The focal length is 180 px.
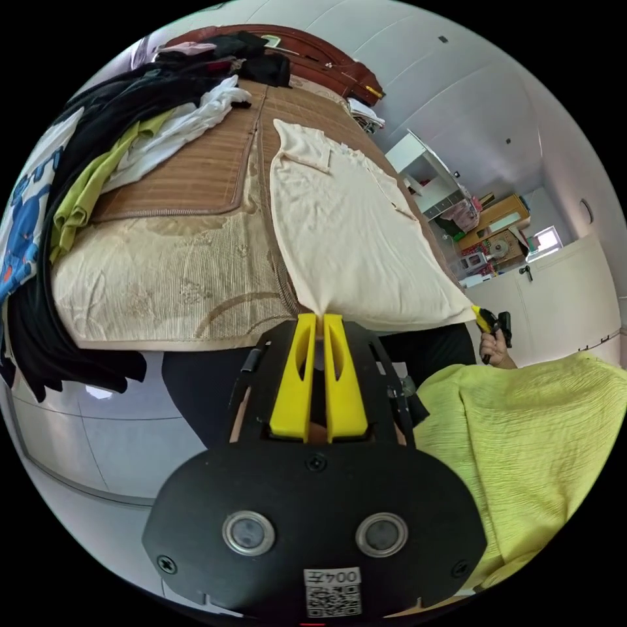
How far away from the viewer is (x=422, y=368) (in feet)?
1.638

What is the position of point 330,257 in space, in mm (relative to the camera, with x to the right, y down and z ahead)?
(22, -94, 276)

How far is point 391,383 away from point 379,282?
0.261 metres

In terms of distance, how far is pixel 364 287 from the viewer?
0.281 m

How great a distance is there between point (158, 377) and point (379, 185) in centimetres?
109.6

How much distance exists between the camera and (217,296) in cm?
17.0

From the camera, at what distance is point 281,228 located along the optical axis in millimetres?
248

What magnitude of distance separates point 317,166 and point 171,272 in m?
0.430

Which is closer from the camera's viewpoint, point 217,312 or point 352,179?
point 217,312

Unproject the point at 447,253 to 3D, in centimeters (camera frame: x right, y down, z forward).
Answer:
(240.8, -119.5, 272.7)

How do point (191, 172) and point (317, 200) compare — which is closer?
point (191, 172)

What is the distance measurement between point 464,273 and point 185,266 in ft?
14.429

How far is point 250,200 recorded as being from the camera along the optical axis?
25.4 centimetres

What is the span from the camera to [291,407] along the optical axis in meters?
0.066

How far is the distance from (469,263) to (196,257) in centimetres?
455.6

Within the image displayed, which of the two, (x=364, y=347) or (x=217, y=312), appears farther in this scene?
(x=217, y=312)

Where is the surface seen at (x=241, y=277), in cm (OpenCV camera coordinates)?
(-7.9, -4.4, 18.3)

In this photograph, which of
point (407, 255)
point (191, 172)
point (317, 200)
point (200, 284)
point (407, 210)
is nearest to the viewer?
point (200, 284)

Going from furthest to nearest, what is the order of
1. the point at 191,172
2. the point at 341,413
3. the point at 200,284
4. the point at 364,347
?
1. the point at 191,172
2. the point at 200,284
3. the point at 364,347
4. the point at 341,413

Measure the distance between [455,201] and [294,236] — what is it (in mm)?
3013

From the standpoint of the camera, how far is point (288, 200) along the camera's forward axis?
29.2 cm

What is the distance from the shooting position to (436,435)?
0.208 meters

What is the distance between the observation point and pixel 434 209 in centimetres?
206.9
